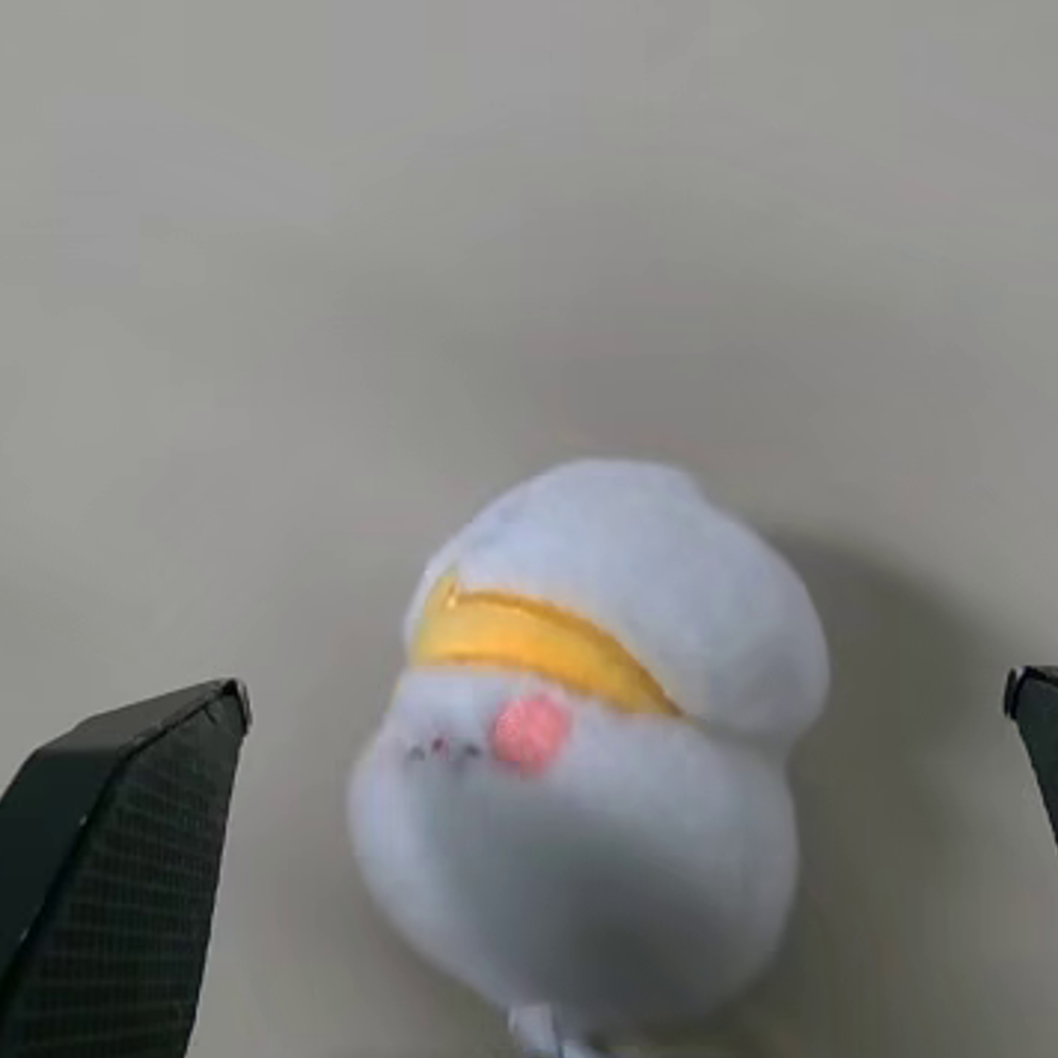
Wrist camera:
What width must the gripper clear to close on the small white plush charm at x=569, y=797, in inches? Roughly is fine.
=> My estimate is 2 in.
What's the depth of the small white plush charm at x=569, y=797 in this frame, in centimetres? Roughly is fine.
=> Somewhere near 12 cm.
